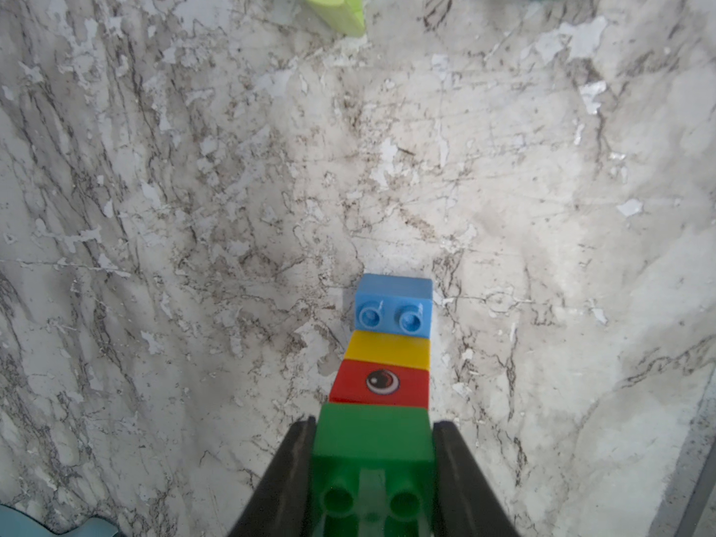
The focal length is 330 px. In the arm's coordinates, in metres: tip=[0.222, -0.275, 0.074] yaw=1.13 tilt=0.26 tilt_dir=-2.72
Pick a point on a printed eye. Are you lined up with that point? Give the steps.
Printed eye: at (382, 382)
Spot straight below the gripper: (366, 435)
Gap right in the picture: about 0.003 m
Gap up in the picture: about 0.008 m
Picture right, in the arm's axes = (cos(yaw), sin(yaw)) = (cos(1.13), sin(1.13)) = (0.427, 0.904)
Picture up, in the arm's axes = (-sin(yaw), cos(yaw)) = (-0.904, 0.427)
Move = gap right * picture right + gap up * picture up = 0.003 * (0.427, 0.904) + 0.008 * (-0.904, 0.427) = (-0.006, 0.006) m
Goal = tip + move = (0.222, -0.275) + (-0.006, 0.006) = (0.216, -0.269) m
Length of the move = sqrt((-0.006)^2 + 0.006^2) = 0.008 m
Lined up (within 0.02 m)? 0.008 < 0.02, so yes
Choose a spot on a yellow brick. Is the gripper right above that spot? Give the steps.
Yellow brick: at (389, 349)
Spot straight below the gripper: (366, 435)
Gap right in the picture: about 0.003 m
Gap up in the picture: about 0.008 m
Picture right, in the arm's axes = (cos(yaw), sin(yaw)) = (cos(1.13), sin(1.13)) = (0.427, 0.904)
Picture up, in the arm's axes = (-sin(yaw), cos(yaw)) = (-0.904, 0.427)
Move = gap right * picture right + gap up * picture up = 0.003 * (0.427, 0.904) + 0.008 * (-0.904, 0.427) = (-0.006, 0.006) m
Goal = tip + move = (0.222, -0.275) + (-0.006, 0.006) = (0.216, -0.269) m
Length of the move = sqrt((-0.006)^2 + 0.006^2) = 0.008 m
Lined up (within 0.02 m)? 0.008 < 0.02, so yes
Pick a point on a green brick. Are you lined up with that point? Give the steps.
Green brick: at (373, 447)
Spot straight below the gripper: (366, 435)
Gap right in the picture: about 0.005 m
Gap up in the picture: about 0.017 m (as if seen from straight overhead; perspective puts the point's pixel below the landing spot)
Picture right, in the arm's axes = (cos(yaw), sin(yaw)) = (cos(1.13), sin(1.13)) = (0.427, 0.904)
Picture up, in the arm's axes = (-sin(yaw), cos(yaw)) = (-0.904, 0.427)
Move = gap right * picture right + gap up * picture up = 0.005 * (0.427, 0.904) + 0.017 * (-0.904, 0.427) = (-0.013, 0.012) m
Goal = tip + move = (0.222, -0.275) + (-0.013, 0.012) = (0.209, -0.263) m
Length of the move = sqrt((-0.013)^2 + 0.012^2) = 0.018 m
Lined up (within 0.02 m)? 0.018 < 0.02, so yes
